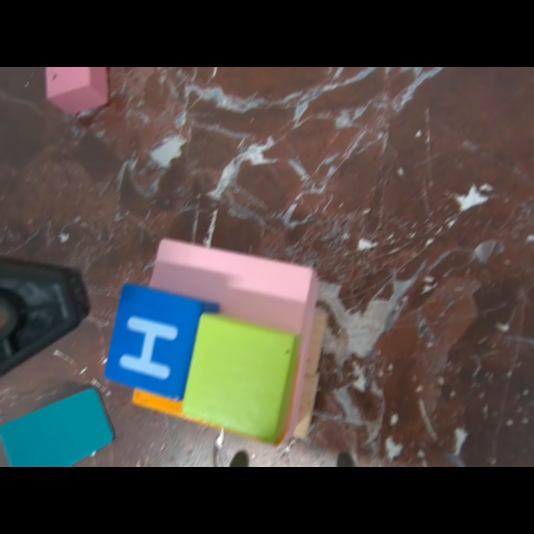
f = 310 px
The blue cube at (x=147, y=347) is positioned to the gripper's left.
